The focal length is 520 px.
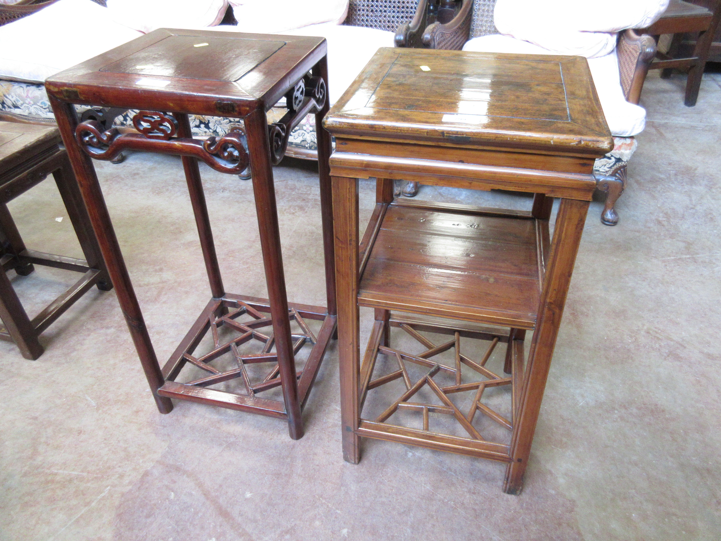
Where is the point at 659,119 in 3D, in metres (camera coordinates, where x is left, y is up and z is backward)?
(-1.89, 0.95, -3.31)

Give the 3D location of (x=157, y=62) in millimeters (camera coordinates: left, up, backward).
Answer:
(434, 444, -1115)

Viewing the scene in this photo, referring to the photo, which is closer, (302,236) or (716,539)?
(716,539)

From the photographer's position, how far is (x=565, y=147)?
81 cm

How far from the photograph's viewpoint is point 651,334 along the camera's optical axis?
175 cm

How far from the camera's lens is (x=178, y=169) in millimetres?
2830

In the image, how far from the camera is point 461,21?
272 centimetres

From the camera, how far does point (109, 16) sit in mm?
3014

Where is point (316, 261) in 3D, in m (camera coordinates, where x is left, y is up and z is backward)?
(0.18, 0.03, -2.10)

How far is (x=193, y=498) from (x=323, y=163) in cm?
91

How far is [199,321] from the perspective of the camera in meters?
1.68

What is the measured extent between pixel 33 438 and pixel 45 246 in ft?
3.51

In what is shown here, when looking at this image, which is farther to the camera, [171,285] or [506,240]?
[171,285]

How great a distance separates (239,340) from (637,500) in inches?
45.2

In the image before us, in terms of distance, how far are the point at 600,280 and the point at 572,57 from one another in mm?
1033

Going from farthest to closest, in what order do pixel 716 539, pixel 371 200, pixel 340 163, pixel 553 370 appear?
pixel 371 200 → pixel 553 370 → pixel 716 539 → pixel 340 163

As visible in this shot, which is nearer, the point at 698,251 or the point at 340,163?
the point at 340,163

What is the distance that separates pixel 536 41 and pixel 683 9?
1.27 m

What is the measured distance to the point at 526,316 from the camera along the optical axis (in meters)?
1.01

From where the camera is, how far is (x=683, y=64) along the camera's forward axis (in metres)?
3.38

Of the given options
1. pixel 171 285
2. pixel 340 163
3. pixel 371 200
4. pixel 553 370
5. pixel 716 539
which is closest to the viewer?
pixel 340 163

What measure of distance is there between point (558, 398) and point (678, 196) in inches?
61.7

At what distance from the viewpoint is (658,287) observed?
1.96 metres
